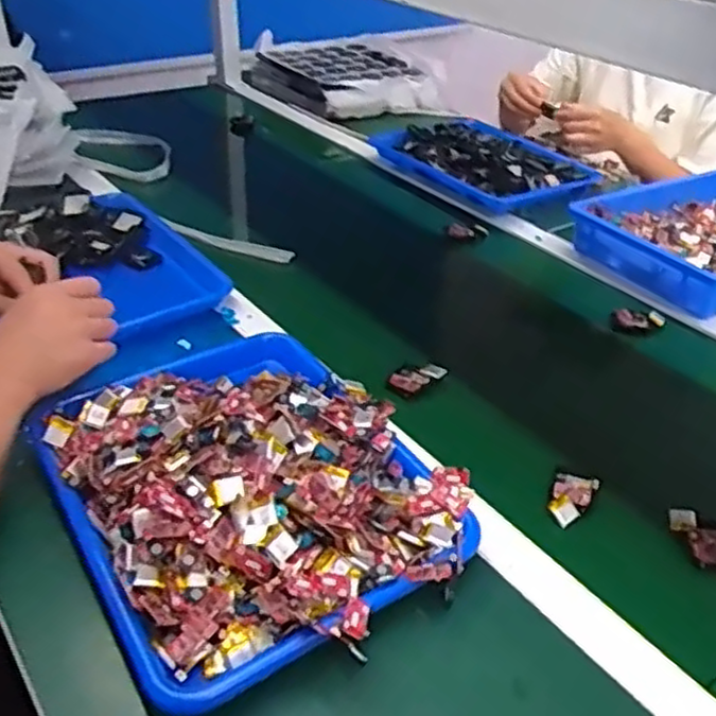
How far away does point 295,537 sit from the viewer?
20.86 inches

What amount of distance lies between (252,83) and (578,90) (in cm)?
65.1

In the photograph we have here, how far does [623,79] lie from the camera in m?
1.268

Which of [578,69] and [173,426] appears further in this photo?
[578,69]

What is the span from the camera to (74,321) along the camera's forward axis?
2.127 feet

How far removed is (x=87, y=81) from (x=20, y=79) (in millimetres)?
854

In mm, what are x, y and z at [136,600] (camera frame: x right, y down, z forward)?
(-141, 155, 505)

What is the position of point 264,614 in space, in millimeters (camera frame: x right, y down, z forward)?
(-60, 168, 509)

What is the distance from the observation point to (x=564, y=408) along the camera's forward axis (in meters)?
1.271

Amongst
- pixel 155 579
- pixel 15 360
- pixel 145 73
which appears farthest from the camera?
pixel 145 73

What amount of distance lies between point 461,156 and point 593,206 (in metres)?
0.260

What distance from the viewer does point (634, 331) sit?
0.830 metres

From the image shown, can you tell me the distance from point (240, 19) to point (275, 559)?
50.50 inches

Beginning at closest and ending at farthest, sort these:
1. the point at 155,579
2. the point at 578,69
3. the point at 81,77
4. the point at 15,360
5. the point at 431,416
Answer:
the point at 155,579, the point at 15,360, the point at 431,416, the point at 578,69, the point at 81,77

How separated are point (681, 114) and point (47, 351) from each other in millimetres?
1034

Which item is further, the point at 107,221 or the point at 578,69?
the point at 578,69

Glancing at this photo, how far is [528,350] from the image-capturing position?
1.221 meters

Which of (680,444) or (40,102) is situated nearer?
(40,102)

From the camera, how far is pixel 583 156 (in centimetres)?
118.1

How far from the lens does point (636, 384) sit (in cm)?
124.1

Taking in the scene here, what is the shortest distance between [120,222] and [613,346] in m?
0.794

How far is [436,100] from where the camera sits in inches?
55.95

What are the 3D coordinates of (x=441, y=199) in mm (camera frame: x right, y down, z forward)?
(125, -236, 1111)
